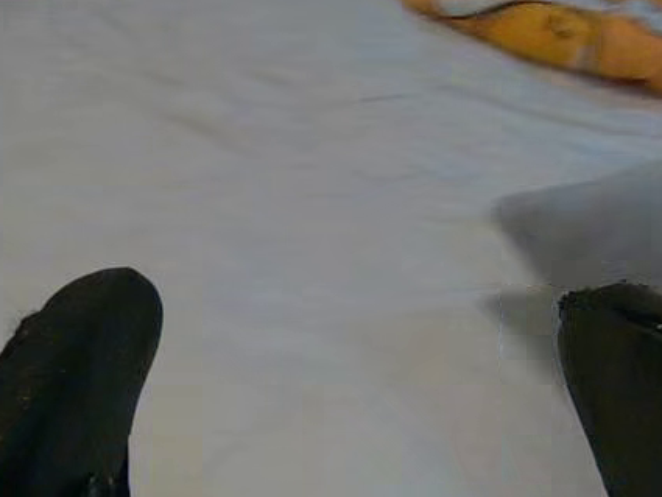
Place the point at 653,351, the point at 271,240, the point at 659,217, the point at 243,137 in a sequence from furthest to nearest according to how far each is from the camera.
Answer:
1. the point at 243,137
2. the point at 271,240
3. the point at 659,217
4. the point at 653,351

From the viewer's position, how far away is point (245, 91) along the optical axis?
0.641 meters

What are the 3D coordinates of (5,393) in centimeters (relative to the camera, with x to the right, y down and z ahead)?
(-3.3, 1.5, 6.4)

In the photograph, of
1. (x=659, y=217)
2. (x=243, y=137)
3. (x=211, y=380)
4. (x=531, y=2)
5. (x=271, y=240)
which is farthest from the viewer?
(x=531, y=2)

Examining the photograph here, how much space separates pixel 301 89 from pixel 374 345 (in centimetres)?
35.4

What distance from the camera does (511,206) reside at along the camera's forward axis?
32.3 centimetres

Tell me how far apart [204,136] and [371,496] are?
374mm

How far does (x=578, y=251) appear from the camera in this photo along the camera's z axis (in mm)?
289

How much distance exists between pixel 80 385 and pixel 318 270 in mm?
345

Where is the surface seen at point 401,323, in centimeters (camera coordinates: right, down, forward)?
(4.0, 4.4, 37.4)

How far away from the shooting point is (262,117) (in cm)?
59.2

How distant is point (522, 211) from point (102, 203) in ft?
1.037

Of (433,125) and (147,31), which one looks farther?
(147,31)

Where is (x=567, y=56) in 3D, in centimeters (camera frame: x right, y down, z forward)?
(23.7, -19.2, 65.1)

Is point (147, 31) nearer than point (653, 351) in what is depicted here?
No

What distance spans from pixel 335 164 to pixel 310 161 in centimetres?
2.1

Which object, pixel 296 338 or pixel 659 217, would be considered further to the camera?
pixel 296 338

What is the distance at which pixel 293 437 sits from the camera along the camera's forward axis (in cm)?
31.2

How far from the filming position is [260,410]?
1.065ft

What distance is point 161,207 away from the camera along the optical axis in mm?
475

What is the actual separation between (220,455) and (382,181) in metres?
0.265

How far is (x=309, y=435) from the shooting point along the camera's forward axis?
0.313 meters

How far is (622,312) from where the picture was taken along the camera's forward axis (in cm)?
8.8
